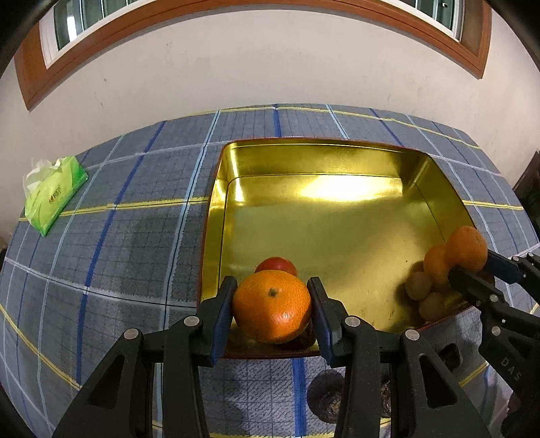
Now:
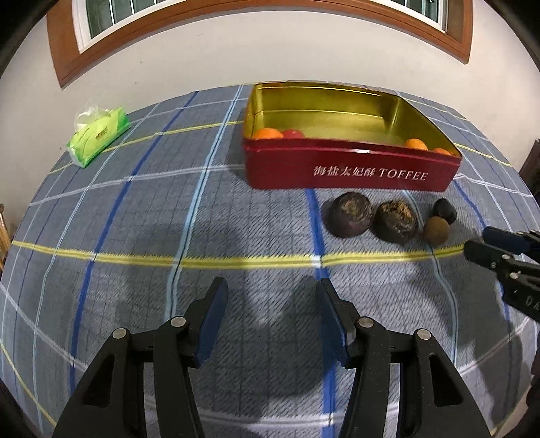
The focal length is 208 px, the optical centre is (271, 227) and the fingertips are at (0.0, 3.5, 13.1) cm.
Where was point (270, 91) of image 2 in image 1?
[249, 150]
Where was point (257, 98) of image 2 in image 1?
[230, 161]
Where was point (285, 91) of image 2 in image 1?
[268, 150]
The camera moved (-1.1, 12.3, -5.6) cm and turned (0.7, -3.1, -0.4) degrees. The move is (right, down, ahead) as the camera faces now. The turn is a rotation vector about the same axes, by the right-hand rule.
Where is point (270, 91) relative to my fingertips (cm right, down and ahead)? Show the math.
Match in image 1: (249, 150)
Lens distortion: too large to triangulate
Estimated depth ≈ 25.3 cm
Right of the camera ≈ 0.0 cm
Down from the camera ≈ -19.8 cm
Offset = (right, down, depth) - fingertips = (0.0, -19.8, 25.3) - (0.0, 3.5, 13.1) = (0.0, -23.3, 12.2) cm
Is that point where the fingertips would close? no
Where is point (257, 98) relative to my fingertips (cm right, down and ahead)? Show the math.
Match in image 1: (230, 161)
Lens distortion: too large to triangulate
Estimated depth ≈ 25.5 cm
Right of the camera ≈ -2.0 cm
Down from the camera ≈ -18.5 cm
Offset = (right, down, depth) - fingertips = (-2.0, -18.5, 25.5) - (0.0, 3.5, 13.1) = (-2.0, -22.0, 12.4) cm
Is that point where the fingertips would close? no
